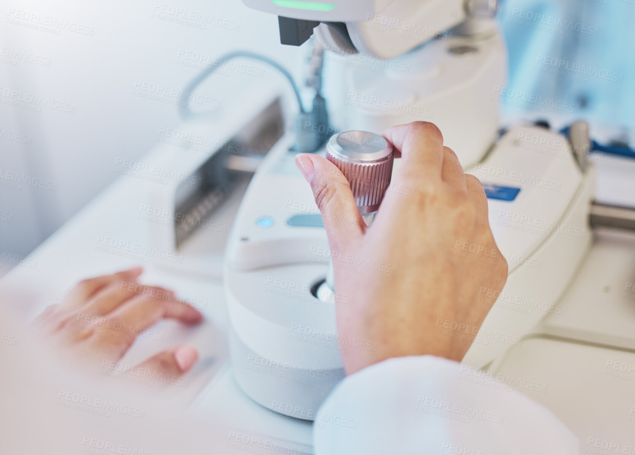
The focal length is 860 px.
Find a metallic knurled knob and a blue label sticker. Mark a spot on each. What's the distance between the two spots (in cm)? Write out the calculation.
Metallic knurled knob: pixel (363, 165), depth ≈ 46.2 cm
Blue label sticker: pixel (500, 192), depth ≈ 58.6 cm
Gap in the image plane ≈ 10.0 cm
Depth gap = 58.6 − 46.2 = 12.4 cm
Total distance = √(gap in the image plane² + depth gap²) = √(10.0² + 12.4²) = 15.9 cm
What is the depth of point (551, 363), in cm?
58.5
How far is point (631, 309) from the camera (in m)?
0.613
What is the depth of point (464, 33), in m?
0.636
